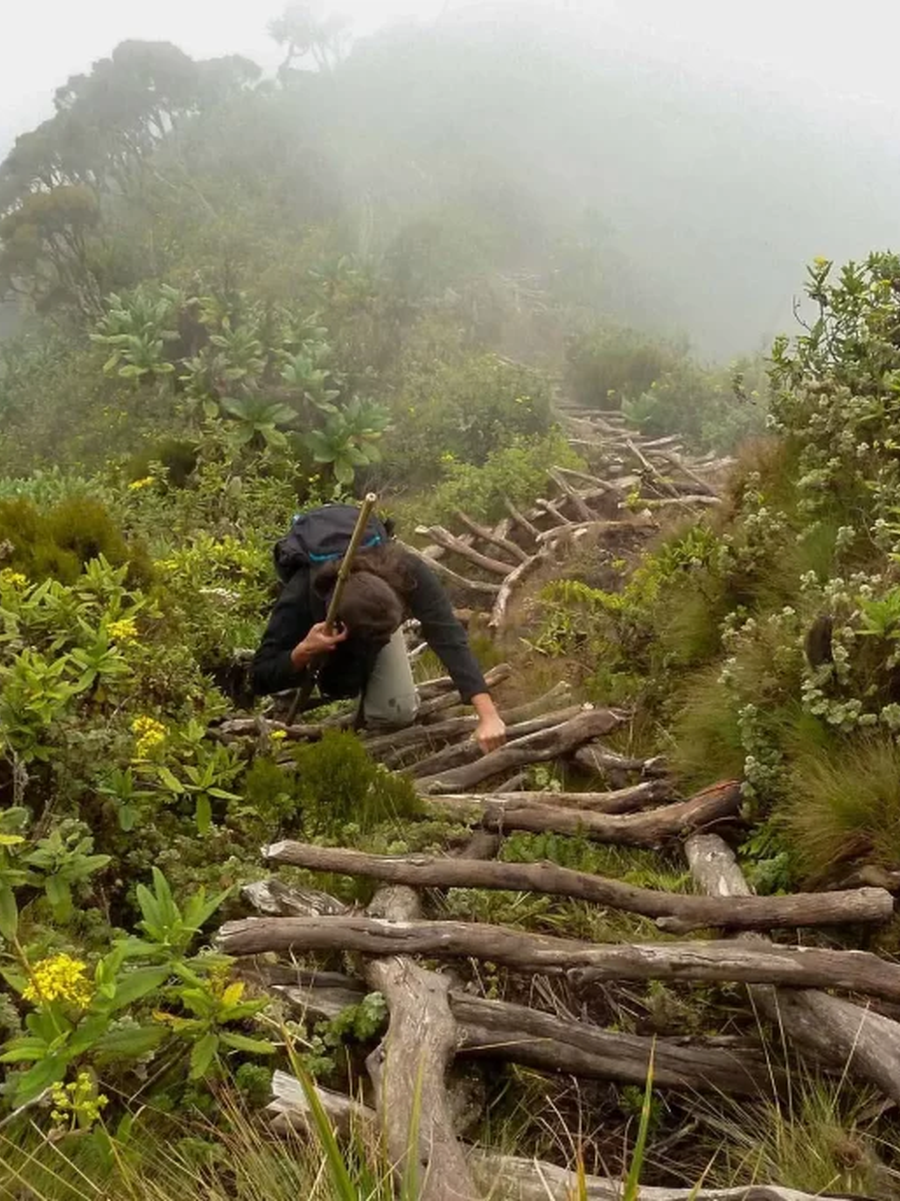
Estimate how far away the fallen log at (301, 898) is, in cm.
290.6
